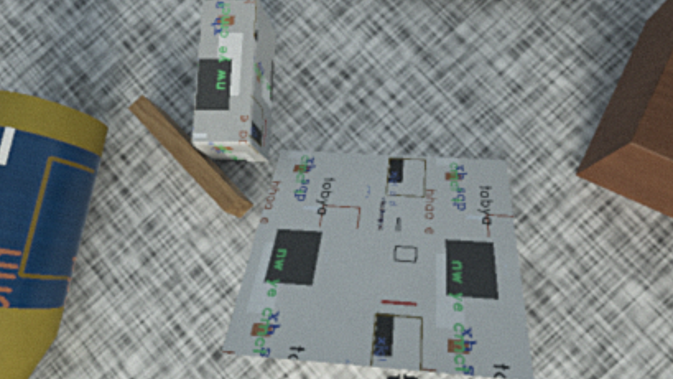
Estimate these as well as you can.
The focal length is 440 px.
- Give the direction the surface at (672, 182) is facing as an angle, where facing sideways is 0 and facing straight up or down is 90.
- Around 0 deg
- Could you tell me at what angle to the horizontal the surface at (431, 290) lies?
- Around 30 deg
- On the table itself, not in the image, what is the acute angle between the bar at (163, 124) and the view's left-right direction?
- Around 46 deg
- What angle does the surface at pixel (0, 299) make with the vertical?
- Around 50 deg
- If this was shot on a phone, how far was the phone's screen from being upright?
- Around 76 deg
